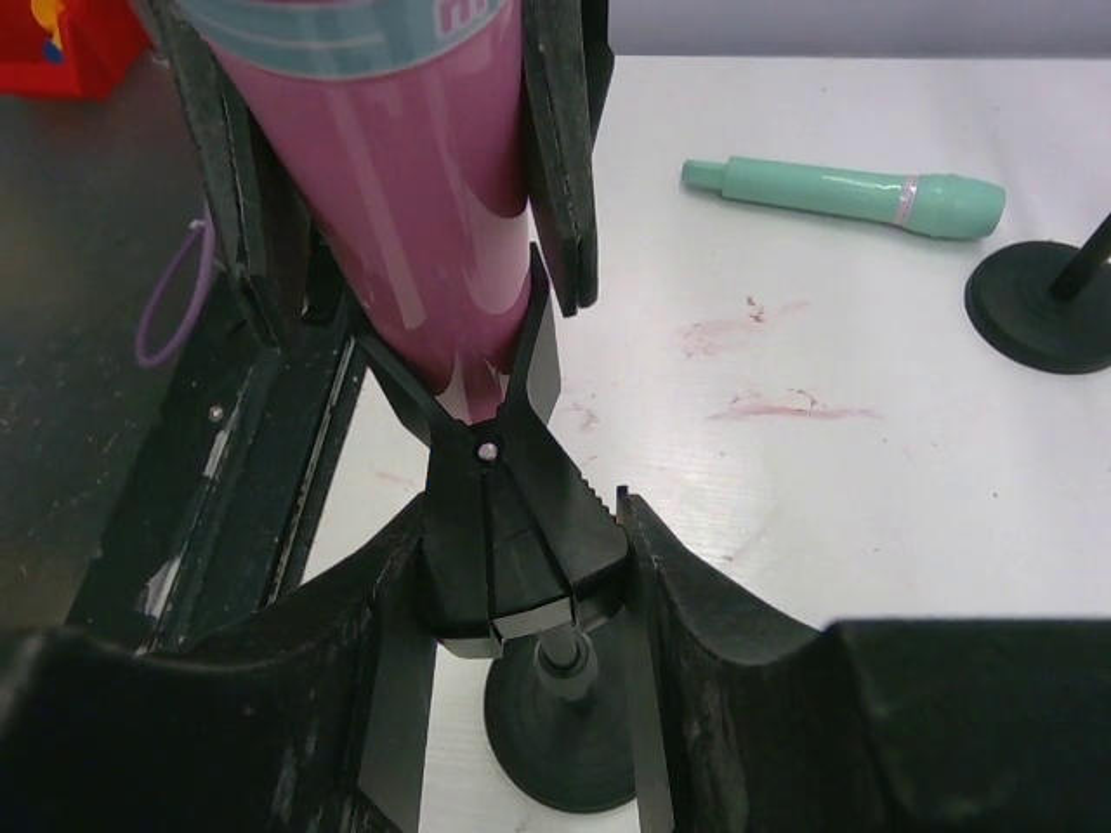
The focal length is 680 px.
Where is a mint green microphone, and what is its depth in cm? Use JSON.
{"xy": [950, 207], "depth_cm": 49.0}
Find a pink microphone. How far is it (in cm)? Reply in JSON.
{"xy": [384, 103], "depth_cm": 7.4}
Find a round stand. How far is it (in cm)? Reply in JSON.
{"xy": [1051, 334], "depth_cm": 45.5}
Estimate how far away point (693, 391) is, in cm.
47.4
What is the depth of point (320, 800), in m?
0.07
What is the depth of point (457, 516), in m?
0.12
